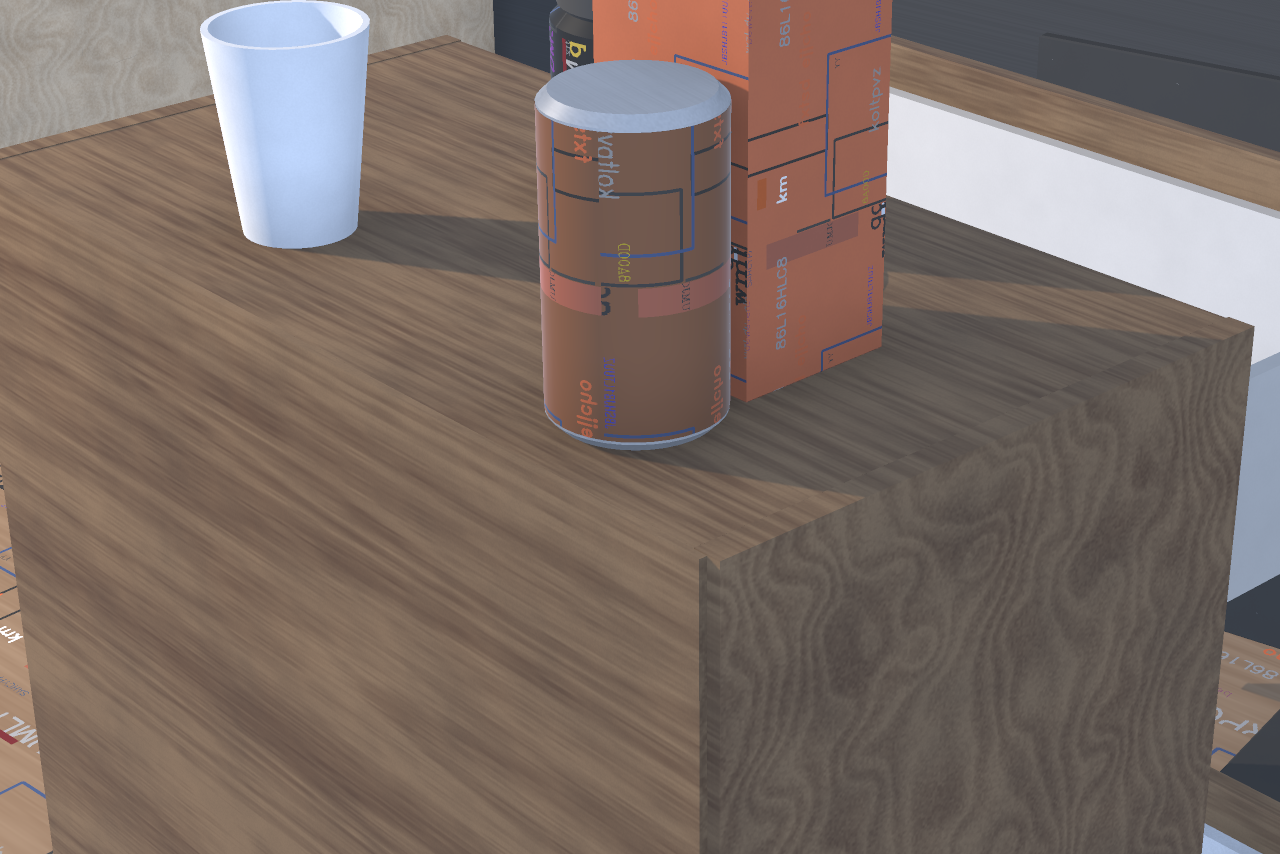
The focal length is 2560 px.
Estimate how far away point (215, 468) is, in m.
1.05
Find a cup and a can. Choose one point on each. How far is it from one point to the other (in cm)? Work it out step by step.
Cup: at (291, 116), depth ≈ 102.7 cm
Can: at (635, 252), depth ≈ 84.9 cm
Offset across the image ≈ 15.4 cm
Depth offset = 102.7 - 84.9 = 17.8 cm
Distance = √(offset across the image² + depth offset²) = √(15.4² + 17.8²) = 23.5 cm
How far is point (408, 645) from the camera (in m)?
0.97
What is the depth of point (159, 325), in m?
1.05
